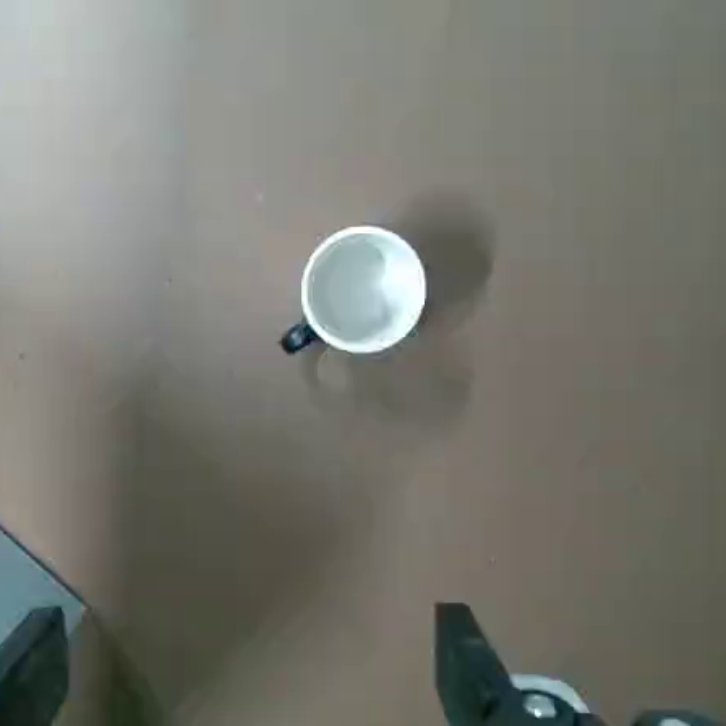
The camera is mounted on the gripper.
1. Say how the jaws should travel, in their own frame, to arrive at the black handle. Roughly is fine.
Right 1 inch / up 2 inches / forward 14 inches
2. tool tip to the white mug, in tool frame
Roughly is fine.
Right 3 inches / up 4 inches / forward 16 inches
